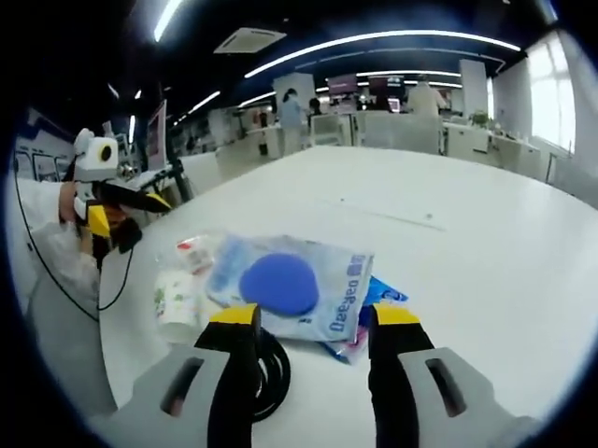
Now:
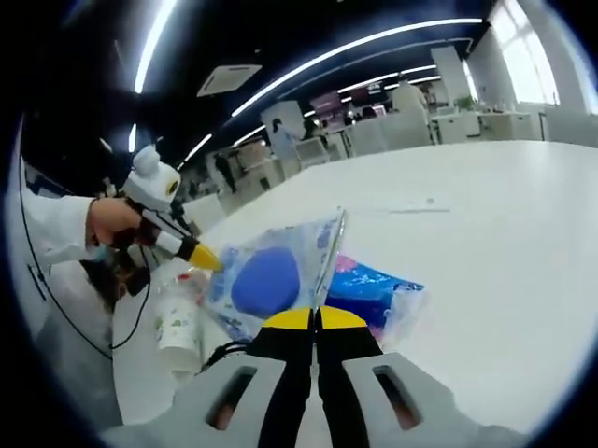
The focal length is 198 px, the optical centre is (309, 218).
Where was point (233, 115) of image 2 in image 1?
[245, 76]
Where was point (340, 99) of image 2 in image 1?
[357, 82]
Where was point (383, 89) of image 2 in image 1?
[402, 83]
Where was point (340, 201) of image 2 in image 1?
[342, 192]
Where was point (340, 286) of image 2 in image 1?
hidden
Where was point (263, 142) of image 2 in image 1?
[269, 107]
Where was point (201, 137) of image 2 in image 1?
[209, 93]
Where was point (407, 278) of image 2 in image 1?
[395, 287]
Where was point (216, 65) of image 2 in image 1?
[240, 26]
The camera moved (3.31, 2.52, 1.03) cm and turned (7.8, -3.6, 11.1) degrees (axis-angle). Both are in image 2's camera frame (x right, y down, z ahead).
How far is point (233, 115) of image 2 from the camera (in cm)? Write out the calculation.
Match in image 1: (245, 76)
Lens distortion: too large to triangulate
Estimated depth ≈ 442.8 cm
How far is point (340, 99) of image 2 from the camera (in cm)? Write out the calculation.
Match in image 1: (357, 82)
Lens distortion: too large to triangulate
Estimated depth ≈ 298.9 cm
